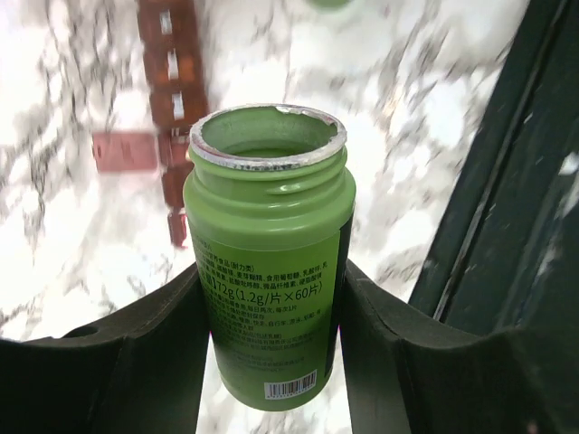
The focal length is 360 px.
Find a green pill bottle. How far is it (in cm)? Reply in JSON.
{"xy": [270, 187], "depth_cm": 8.2}
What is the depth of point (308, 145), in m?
0.108
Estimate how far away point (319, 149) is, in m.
0.084
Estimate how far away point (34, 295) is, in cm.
26.7
